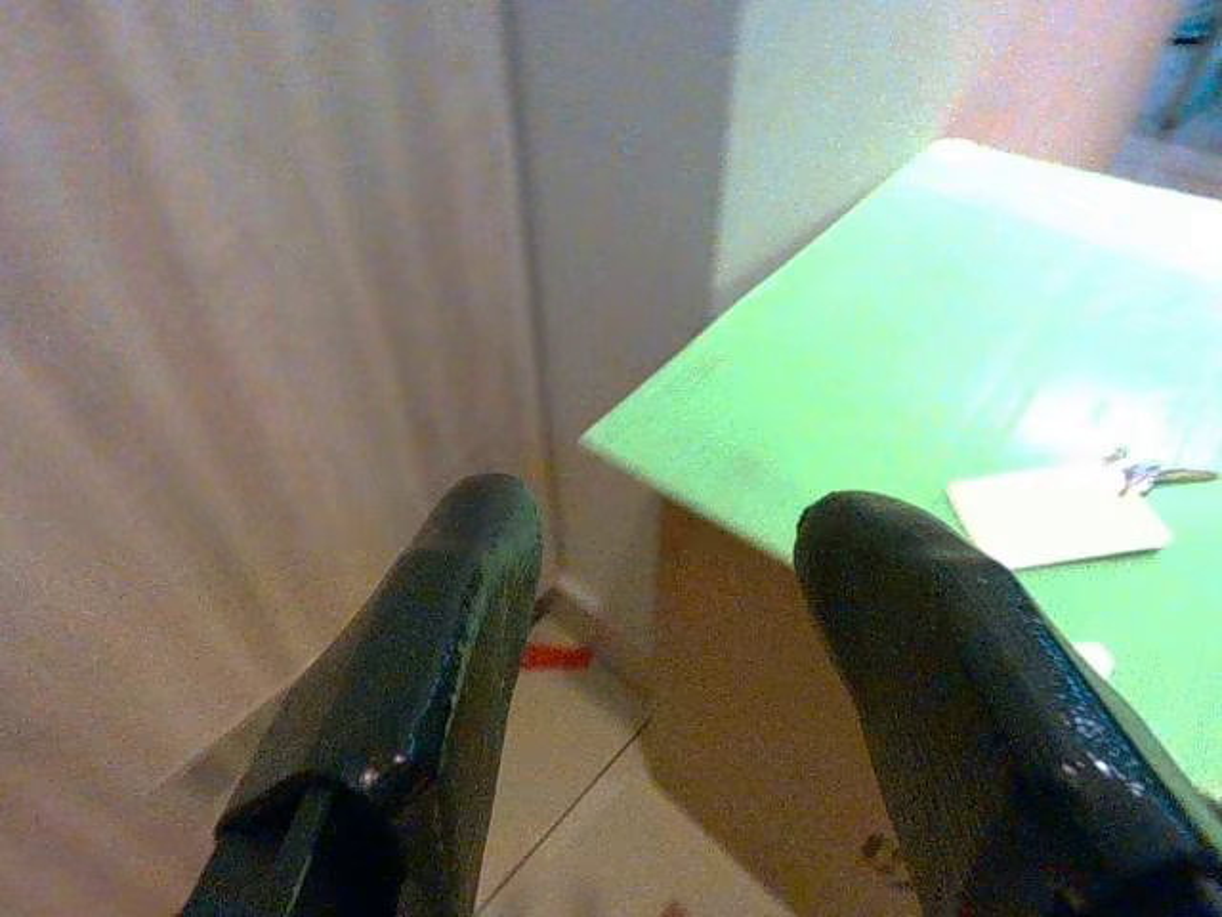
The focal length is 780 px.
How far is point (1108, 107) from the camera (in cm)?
102.4
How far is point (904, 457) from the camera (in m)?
0.385
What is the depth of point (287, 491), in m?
0.495
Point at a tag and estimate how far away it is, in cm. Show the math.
Location: (1054, 512)
Opposite edges: (965, 527), (1149, 503)
Size in the image = √((1149 − 965)² + (527 − 503)²) = 186 px
Real size ≈ 8.8 cm
Distance = focal length × real size / size in the image = 780 × 8.8 / 186 = 36.9 cm
